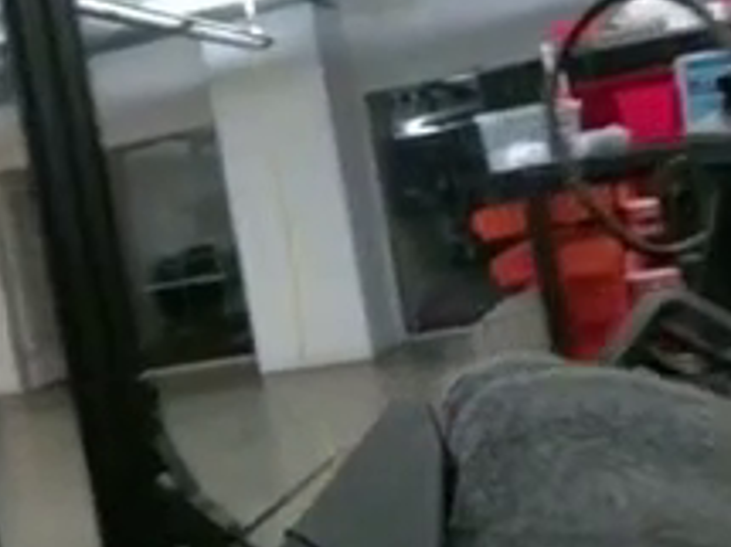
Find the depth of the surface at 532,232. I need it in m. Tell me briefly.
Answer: From where the picture was taken, the surface at 532,232 is about 2.736 m away.
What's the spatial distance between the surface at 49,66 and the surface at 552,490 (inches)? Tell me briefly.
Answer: The real-world distance between the surface at 49,66 and the surface at 552,490 is approximately 22.9 in.
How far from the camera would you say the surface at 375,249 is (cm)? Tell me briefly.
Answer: In camera coordinates, the surface at 375,249 has a depth of 512.0 cm.
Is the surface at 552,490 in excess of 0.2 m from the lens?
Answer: No
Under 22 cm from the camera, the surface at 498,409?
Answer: Yes
